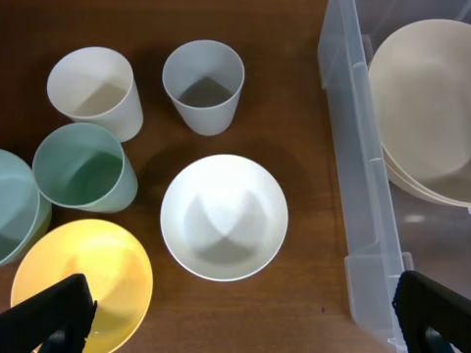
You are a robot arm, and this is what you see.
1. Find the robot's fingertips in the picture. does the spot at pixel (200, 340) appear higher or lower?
lower
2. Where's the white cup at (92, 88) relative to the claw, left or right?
left
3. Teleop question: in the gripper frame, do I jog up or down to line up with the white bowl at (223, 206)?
down
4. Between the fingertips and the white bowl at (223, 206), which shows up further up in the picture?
the white bowl at (223, 206)
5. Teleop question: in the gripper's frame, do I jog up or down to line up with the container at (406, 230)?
down
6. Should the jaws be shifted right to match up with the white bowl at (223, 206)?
no
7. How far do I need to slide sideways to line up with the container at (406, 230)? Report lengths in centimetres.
right by 18 centimetres
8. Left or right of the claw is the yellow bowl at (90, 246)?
left
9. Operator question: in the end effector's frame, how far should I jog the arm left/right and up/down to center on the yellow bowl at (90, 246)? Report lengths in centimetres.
left by 16 centimetres, down by 13 centimetres
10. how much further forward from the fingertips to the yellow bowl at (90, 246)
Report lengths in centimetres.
19 centimetres
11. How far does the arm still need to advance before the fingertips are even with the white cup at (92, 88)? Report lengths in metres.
0.28 metres
